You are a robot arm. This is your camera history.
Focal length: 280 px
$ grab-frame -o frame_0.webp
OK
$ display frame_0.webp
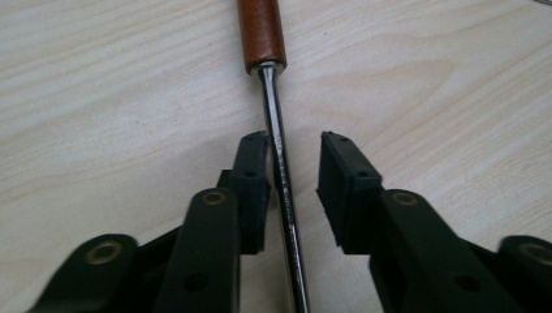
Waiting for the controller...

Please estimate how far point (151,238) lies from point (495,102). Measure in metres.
0.170
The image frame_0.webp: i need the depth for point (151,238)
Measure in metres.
0.117
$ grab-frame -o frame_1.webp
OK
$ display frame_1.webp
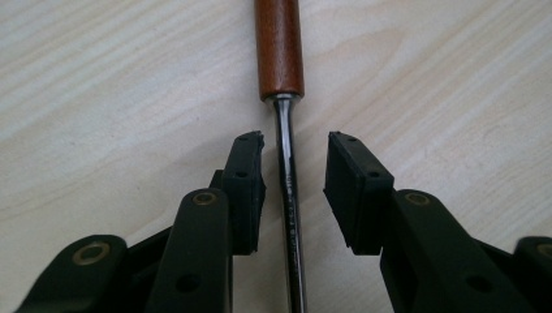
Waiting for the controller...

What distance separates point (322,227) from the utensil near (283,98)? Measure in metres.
0.057
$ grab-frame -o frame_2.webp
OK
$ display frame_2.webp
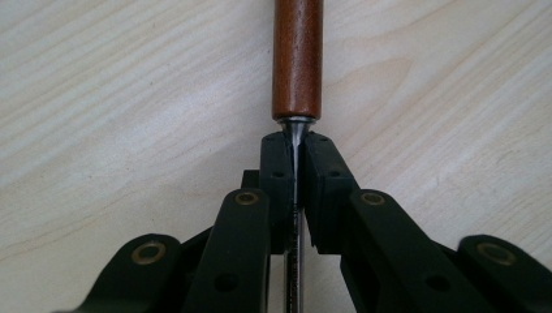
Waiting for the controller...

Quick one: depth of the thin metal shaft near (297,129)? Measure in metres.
0.097
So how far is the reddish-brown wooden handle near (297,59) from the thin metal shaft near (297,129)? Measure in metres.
0.023
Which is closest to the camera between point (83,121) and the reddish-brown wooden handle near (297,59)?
reddish-brown wooden handle near (297,59)
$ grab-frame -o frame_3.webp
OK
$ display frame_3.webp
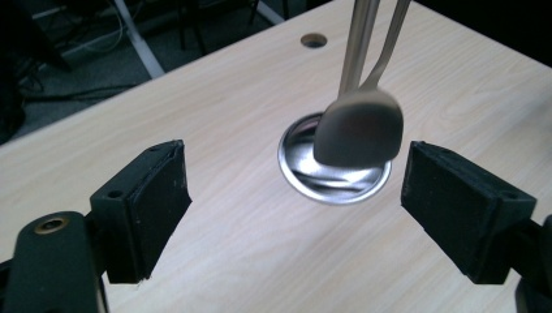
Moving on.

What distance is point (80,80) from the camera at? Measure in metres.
1.496
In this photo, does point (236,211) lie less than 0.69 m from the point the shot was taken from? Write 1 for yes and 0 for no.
1
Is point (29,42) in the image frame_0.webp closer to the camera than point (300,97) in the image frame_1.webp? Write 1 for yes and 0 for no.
0
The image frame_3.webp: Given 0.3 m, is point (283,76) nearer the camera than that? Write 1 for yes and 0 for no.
0
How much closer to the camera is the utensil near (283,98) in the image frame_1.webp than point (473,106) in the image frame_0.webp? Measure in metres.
0.038
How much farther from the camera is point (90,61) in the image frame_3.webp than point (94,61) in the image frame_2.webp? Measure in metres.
1.456
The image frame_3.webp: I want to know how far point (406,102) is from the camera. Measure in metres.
0.427
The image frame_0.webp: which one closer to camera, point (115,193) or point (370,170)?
point (370,170)
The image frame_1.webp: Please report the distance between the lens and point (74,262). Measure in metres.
0.055
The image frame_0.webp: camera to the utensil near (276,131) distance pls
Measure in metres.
0.100
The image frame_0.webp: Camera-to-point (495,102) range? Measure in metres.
0.135
